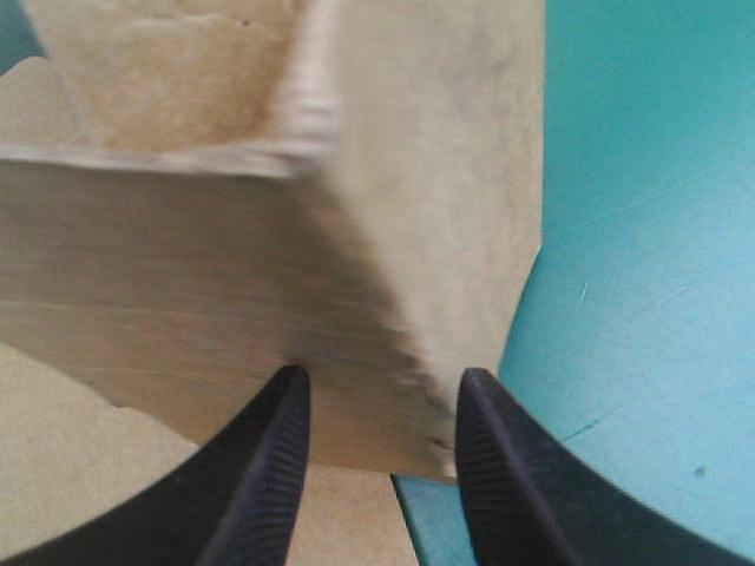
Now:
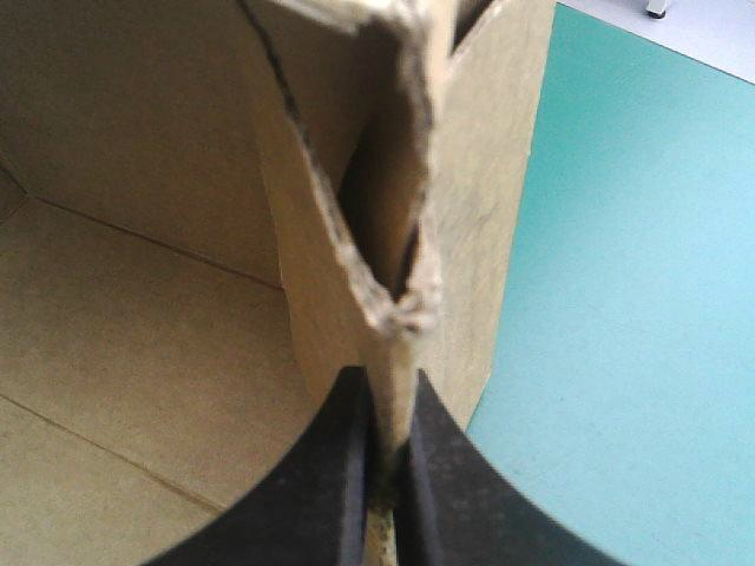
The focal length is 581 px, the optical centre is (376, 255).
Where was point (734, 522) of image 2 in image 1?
out of view
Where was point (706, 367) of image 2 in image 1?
out of view
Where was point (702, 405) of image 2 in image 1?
out of view
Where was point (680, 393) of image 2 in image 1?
out of view
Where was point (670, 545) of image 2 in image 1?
out of view
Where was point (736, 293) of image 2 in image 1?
out of view
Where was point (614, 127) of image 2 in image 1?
out of view
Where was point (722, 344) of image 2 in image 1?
out of view
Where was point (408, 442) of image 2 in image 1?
on the gripper
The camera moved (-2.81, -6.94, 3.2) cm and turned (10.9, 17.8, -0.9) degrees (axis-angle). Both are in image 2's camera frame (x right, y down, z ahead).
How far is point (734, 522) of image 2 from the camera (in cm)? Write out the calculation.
Same point in image 1: out of view, so can't triangulate
Depth ~ 24.1 cm
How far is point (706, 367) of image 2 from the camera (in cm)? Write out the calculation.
Same point in image 1: out of view, so can't triangulate
Depth ~ 28.0 cm
